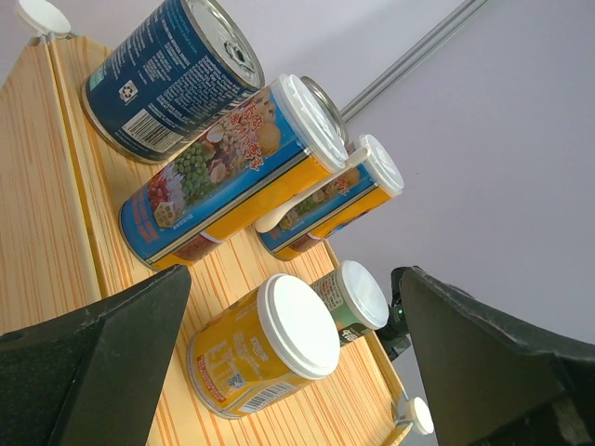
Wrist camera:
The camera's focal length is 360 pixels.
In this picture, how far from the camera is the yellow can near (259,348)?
18.7 cm
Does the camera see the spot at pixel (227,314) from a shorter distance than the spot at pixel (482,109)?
yes
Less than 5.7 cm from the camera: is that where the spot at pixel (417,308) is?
no
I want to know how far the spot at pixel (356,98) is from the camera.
95.4 cm
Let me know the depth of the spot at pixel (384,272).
90.9 cm
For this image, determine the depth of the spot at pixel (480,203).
81.6 cm
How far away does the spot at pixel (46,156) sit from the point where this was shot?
24.2 cm
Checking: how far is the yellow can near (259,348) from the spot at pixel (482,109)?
86.0 cm
